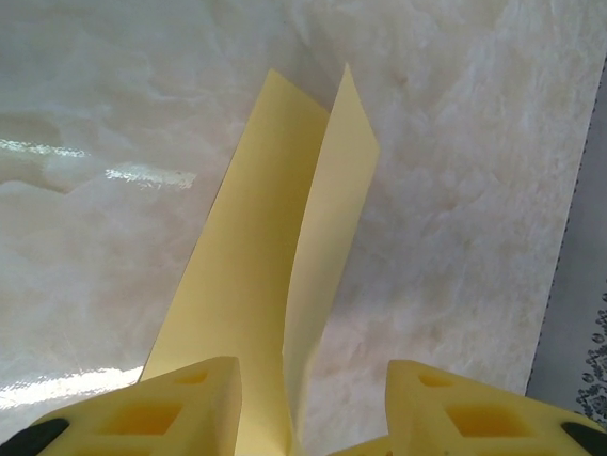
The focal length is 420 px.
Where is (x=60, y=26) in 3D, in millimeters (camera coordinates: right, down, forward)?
(-86, -71, 147)

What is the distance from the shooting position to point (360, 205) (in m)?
0.265

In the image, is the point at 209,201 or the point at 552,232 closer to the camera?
the point at 209,201

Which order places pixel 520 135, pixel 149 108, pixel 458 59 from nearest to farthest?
pixel 149 108 → pixel 458 59 → pixel 520 135

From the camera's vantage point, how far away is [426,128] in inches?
11.65

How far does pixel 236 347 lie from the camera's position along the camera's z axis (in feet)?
0.726

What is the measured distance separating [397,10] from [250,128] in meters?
0.129

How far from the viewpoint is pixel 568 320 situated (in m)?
0.608

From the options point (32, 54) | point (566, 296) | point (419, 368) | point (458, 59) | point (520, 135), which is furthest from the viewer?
point (566, 296)

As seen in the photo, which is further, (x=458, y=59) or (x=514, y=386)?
(x=514, y=386)

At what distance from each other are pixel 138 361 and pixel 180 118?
0.111m

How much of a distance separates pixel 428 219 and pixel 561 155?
0.876ft

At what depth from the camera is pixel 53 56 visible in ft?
0.484

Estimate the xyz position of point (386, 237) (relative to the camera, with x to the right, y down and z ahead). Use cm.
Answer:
(5.8, 0.7, 29.2)

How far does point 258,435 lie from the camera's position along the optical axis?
0.819ft

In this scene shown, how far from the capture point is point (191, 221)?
19.5 centimetres

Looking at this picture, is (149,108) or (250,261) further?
(250,261)

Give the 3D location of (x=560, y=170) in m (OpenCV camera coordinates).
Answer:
(0.302, -0.068, 0.483)

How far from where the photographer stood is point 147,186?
17.8 centimetres

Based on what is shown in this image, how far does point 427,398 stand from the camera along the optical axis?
0.232 ft

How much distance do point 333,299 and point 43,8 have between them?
204 millimetres

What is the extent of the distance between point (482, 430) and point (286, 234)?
0.166m

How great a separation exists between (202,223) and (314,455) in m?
0.190
